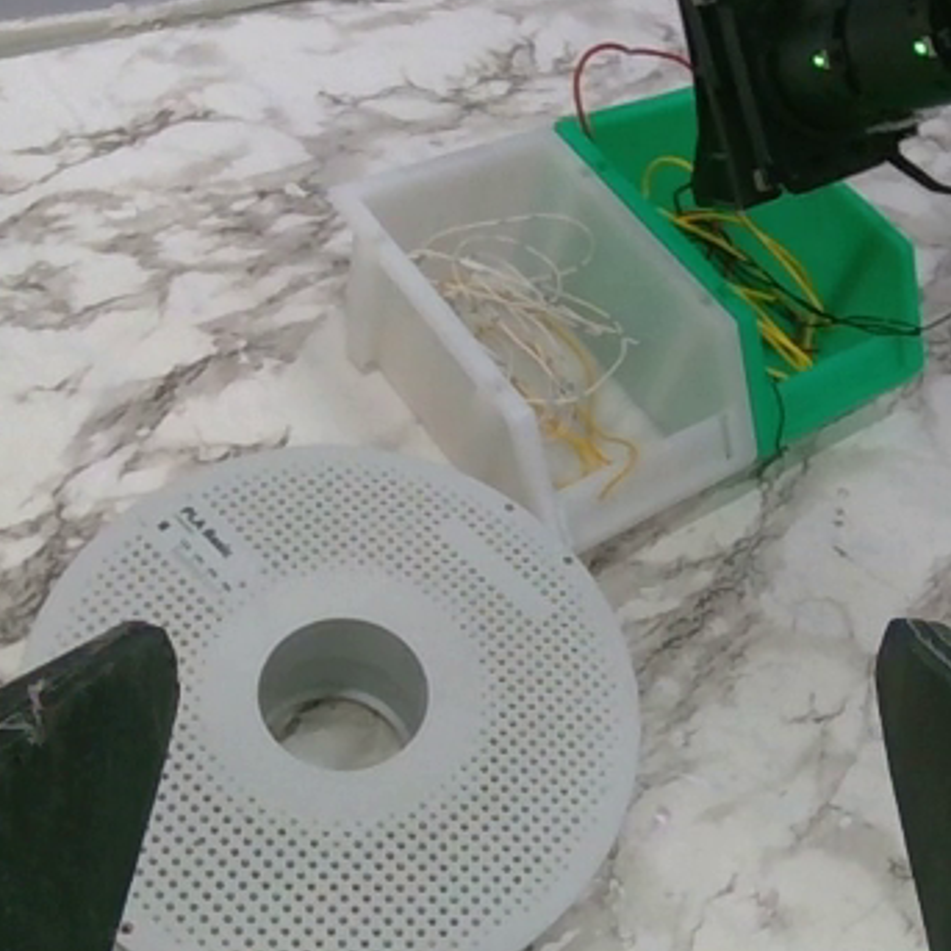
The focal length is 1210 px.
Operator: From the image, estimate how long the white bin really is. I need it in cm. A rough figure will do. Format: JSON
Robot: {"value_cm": 19}
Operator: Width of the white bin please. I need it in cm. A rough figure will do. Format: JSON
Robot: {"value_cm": 13}
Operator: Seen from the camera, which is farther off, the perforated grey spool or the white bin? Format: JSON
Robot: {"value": "white bin"}
